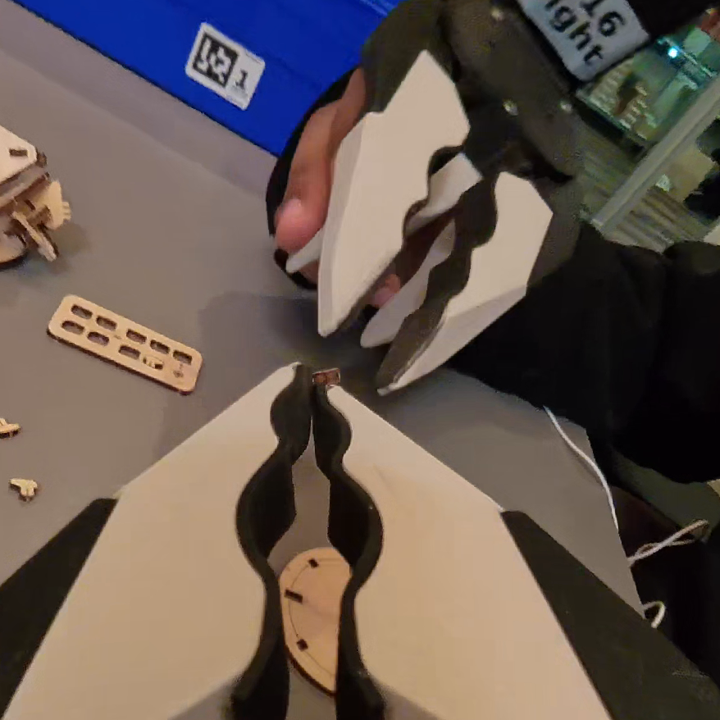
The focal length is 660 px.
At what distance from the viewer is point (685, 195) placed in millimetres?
4837

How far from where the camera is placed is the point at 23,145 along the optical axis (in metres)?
0.245

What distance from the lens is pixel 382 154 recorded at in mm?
183

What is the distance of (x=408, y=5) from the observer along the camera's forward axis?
21.6 centimetres

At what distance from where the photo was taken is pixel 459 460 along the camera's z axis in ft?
1.012

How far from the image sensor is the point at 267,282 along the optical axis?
0.329m

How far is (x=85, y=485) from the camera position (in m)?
0.190

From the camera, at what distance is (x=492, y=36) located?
237mm

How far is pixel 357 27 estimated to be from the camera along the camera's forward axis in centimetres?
39.1
